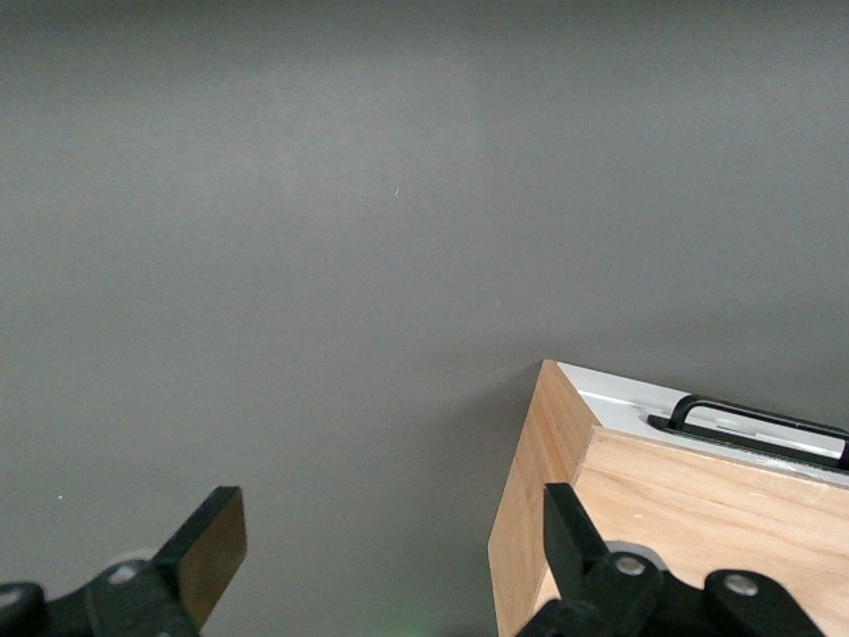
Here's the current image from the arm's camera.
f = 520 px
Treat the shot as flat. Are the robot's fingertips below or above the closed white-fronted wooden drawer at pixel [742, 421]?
below
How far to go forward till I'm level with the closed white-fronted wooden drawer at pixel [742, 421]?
0.303 metres
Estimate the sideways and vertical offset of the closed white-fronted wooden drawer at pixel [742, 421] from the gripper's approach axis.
right: 0.299 metres, down: 0.054 metres
